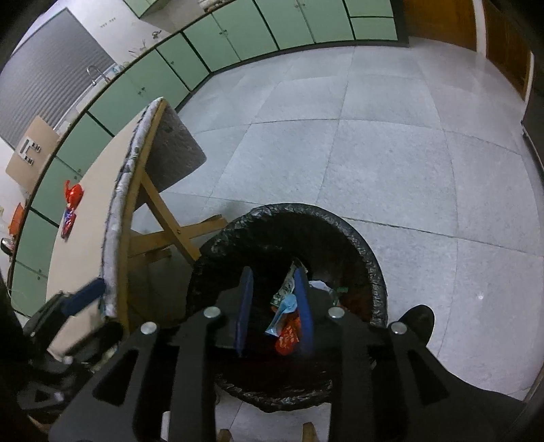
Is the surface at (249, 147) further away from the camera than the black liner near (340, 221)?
yes
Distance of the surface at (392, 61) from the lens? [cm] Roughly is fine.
90
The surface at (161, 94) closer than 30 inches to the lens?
no
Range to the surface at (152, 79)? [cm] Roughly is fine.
134
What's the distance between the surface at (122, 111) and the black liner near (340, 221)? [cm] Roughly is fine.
189
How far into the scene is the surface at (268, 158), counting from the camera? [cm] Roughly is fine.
86
